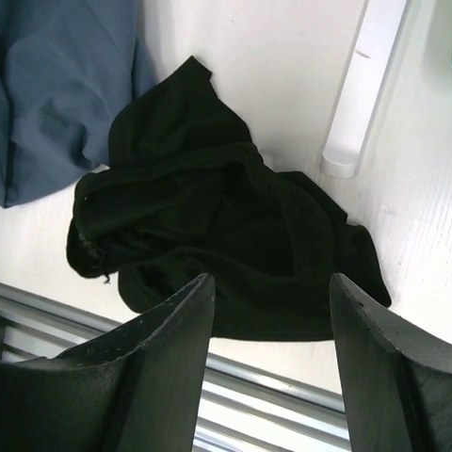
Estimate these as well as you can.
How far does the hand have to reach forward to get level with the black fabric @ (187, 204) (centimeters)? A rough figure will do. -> 11
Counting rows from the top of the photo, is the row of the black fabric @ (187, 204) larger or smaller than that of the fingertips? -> smaller
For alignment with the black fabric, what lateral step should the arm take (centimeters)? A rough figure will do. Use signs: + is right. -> -7
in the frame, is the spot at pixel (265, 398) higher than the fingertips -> no
